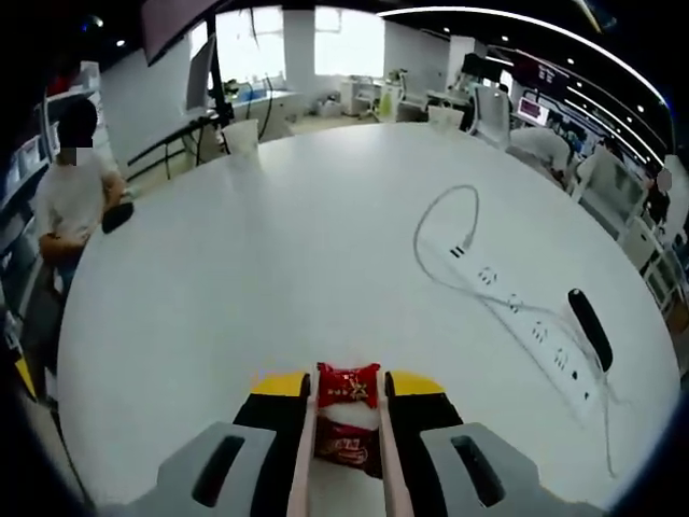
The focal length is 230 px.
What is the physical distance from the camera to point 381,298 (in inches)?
7.52

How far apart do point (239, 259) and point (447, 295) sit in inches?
8.18

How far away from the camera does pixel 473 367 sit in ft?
0.482

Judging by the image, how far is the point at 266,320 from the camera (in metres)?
0.175

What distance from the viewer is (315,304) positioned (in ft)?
0.614

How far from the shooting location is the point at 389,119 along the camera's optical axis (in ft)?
10.062

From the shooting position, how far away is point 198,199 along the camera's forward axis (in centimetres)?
30.8

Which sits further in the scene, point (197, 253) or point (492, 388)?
point (197, 253)

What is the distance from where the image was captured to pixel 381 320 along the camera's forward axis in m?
0.178

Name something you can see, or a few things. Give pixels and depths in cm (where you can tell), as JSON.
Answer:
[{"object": "white power strip", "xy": [528, 339], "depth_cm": 15.7}, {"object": "paper cup", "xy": [243, 135], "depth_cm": 34.2}, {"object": "red wrapped candy", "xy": [348, 385], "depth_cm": 13.2}, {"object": "person", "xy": [70, 205]}]

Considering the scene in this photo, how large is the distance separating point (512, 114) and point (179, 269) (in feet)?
8.943

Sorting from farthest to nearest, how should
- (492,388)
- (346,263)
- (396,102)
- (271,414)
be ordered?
(396,102) → (346,263) → (492,388) → (271,414)

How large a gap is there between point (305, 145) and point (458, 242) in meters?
0.382

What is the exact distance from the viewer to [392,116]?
9.794 feet

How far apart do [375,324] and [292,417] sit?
4.63 inches

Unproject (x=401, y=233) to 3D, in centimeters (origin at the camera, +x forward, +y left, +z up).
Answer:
(24.8, -5.9, 3.8)

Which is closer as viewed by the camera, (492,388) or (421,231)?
(492,388)

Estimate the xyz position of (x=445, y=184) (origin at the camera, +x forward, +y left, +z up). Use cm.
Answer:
(33.6, -16.0, 13.6)
